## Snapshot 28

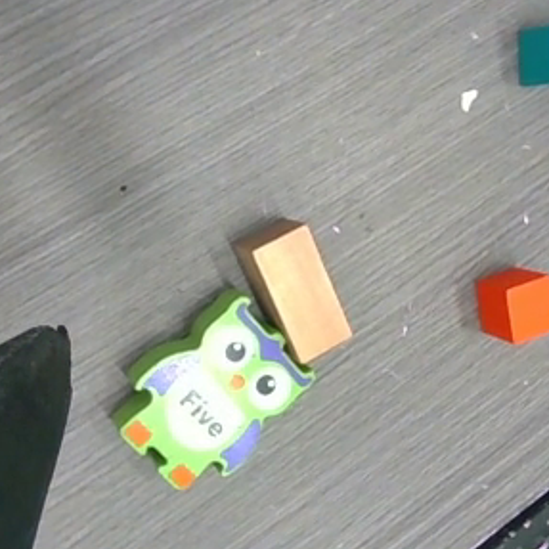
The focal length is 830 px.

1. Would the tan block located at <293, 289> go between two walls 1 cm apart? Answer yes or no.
no
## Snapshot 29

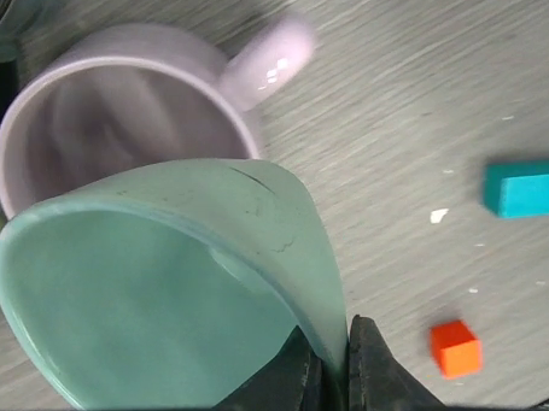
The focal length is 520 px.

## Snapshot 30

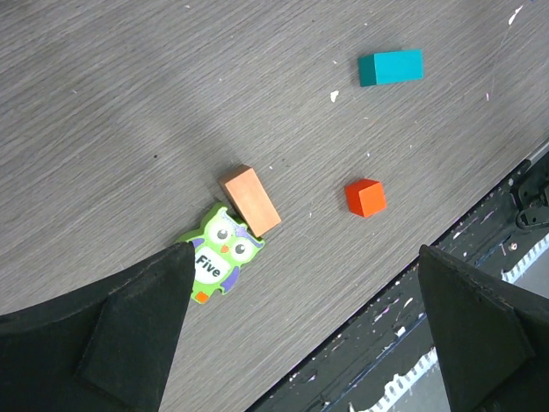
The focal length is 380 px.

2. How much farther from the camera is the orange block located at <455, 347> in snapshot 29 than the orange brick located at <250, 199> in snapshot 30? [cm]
4.6 cm
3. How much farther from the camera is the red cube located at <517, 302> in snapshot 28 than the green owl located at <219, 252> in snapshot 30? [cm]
6.6 cm
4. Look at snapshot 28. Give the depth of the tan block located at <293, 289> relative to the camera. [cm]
31.6 cm
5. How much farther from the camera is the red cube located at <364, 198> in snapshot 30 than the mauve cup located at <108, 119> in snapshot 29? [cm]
7.9 cm
